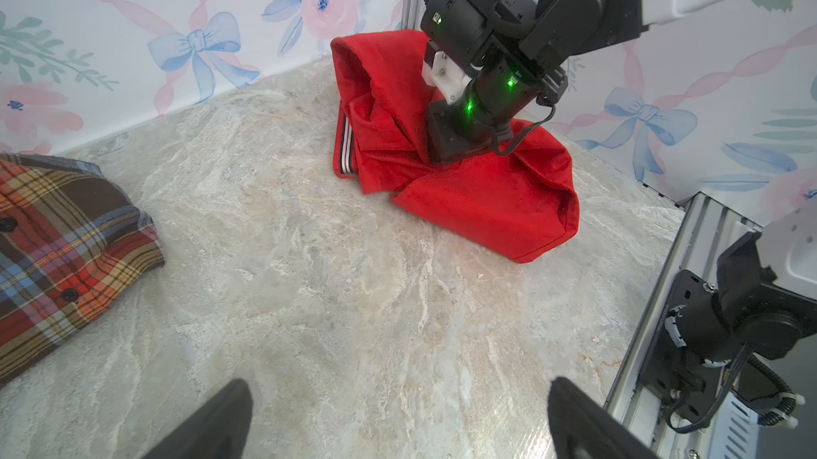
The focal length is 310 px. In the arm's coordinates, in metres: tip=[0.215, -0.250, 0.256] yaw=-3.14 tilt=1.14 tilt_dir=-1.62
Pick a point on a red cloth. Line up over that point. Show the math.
Red cloth: pixel (505, 201)
Where the gripper would land: (368, 450)
Error right in the image ≈ 0.170 m
Error up in the image ≈ 0.259 m
Image right, in the arm's axes = (cos(yaw), sin(yaw)) = (cos(-3.14), sin(-3.14)) = (-1.000, -0.002)
Image up, in the arm's axes = (-sin(yaw), cos(yaw)) = (0.002, -1.000)
Move = error right × image right + error up × image up = 0.170 × (-1.000, -0.002) + 0.259 × (0.002, -1.000) = (-0.169, -0.259) m
New position = tip + move = (0.215, -0.250) + (-0.169, -0.259) = (0.046, -0.509) m
Length of the move = √((-0.169)² + (-0.259)²) = 0.309 m
Lined up before moving (within 0.02 m)? 0.309 ≥ 0.02, so no
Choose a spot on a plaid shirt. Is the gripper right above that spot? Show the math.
Plaid shirt: pixel (61, 239)
Where the gripper would land: (368, 450)
Error right in the image ≈ -0.301 m
Error up in the image ≈ 0.148 m
Image right, in the arm's axes = (cos(yaw), sin(yaw)) = (cos(-3.14), sin(-3.14)) = (-1.000, -0.002)
Image up, in the arm's axes = (-sin(yaw), cos(yaw)) = (0.002, -1.000)
Move = error right × image right + error up × image up = -0.301 × (-1.000, -0.002) + 0.148 × (0.002, -1.000) = (0.301, -0.147) m
New position = tip + move = (0.215, -0.250) + (0.301, -0.147) = (0.516, -0.397) m
Length of the move = √(0.301² + (-0.147)²) = 0.335 m
Lined up (within 0.02 m)? 0.335 ≥ 0.02, so no
